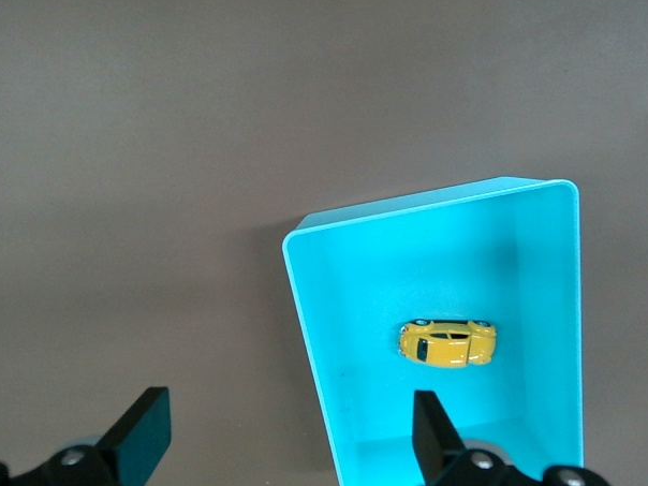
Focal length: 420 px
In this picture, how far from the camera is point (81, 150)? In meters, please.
Somewhere near 0.418 metres.
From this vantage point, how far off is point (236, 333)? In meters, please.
Estimated at 0.475 metres.
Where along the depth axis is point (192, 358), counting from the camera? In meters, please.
Approximately 0.484 metres.
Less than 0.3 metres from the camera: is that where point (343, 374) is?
no
